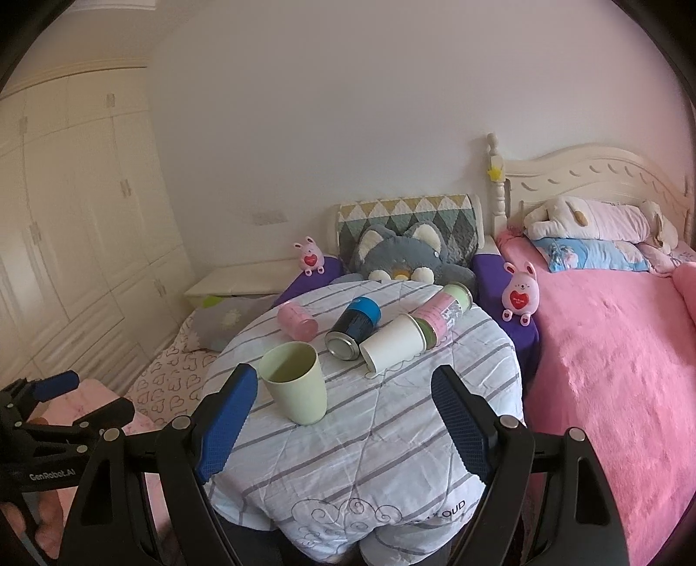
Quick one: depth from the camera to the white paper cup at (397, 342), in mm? 399
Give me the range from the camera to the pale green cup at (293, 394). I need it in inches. 12.0
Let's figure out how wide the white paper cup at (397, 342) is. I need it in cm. 6.0
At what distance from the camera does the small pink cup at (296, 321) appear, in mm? 504
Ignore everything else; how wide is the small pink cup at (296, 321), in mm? 60
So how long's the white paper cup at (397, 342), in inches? 3.8
